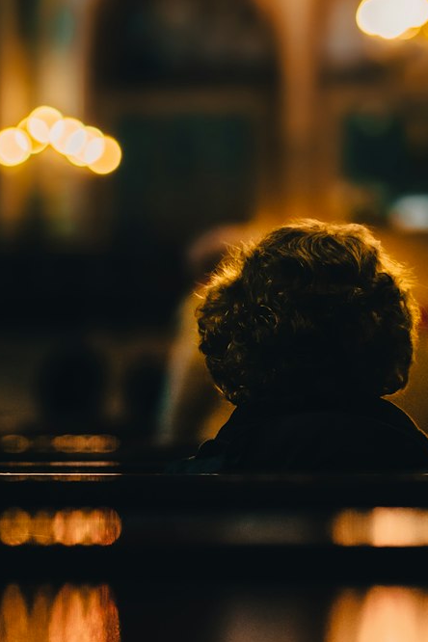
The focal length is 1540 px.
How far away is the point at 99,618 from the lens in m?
1.52

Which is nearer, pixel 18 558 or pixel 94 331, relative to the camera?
pixel 18 558

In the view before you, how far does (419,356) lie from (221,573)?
42.7 inches

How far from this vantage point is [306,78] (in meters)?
15.8

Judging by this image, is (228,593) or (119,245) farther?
(119,245)

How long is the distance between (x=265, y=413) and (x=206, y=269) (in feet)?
6.77

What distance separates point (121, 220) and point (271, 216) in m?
1.53

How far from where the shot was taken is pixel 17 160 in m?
5.40

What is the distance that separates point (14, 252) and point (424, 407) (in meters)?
8.68

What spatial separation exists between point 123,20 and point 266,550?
50.1 ft

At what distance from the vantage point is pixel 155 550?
1653 mm

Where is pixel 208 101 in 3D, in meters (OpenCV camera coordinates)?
(-0.05, -2.29, 16.31)

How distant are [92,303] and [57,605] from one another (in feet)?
33.1

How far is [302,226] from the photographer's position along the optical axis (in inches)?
85.6

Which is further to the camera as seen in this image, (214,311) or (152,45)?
(152,45)

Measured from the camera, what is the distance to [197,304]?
89.9 inches

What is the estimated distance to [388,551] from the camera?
1629 mm

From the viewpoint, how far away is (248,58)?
16.4m

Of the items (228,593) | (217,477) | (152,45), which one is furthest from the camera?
(152,45)

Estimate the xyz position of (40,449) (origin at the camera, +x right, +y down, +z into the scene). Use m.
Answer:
(-0.40, 0.30, 3.56)

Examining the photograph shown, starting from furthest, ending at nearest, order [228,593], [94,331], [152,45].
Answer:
[152,45]
[94,331]
[228,593]

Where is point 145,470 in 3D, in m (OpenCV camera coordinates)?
(-0.10, 0.22, 2.28)

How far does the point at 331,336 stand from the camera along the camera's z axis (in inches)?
82.4
